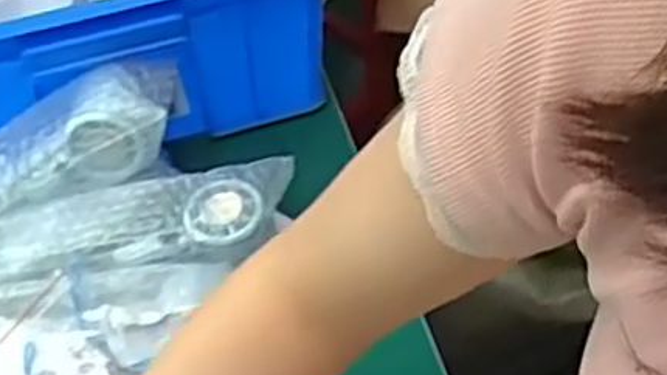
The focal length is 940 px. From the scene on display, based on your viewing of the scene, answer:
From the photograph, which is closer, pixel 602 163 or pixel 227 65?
pixel 602 163

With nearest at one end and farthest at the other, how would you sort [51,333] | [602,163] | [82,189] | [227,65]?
[602,163] < [51,333] < [82,189] < [227,65]

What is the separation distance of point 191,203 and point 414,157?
0.374 m

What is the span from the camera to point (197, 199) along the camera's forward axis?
26.06 inches

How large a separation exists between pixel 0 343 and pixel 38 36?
206mm

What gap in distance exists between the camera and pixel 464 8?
0.307 metres

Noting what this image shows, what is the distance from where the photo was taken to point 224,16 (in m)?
0.684

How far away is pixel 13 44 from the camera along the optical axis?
0.636 m

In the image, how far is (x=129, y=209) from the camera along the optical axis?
25.50 inches

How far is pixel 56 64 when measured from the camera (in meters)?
0.654

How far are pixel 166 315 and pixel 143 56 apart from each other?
0.644 feet

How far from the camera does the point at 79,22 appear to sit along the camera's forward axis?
0.643 metres

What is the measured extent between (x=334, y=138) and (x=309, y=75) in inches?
2.78

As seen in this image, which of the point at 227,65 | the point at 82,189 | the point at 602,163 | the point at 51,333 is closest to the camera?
the point at 602,163

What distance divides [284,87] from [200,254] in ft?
0.596

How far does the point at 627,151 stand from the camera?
20.6 centimetres

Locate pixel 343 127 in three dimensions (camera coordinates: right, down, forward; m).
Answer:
(0.009, -0.051, 0.810)

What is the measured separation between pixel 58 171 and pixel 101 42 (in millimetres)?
94

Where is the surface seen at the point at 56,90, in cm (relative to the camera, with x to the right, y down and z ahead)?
(-19.4, -6.8, 66.2)

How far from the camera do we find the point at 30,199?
0.649 metres

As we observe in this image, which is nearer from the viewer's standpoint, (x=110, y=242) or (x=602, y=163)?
(x=602, y=163)

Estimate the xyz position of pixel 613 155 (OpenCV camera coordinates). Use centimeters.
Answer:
(6.1, -0.7, 20.8)
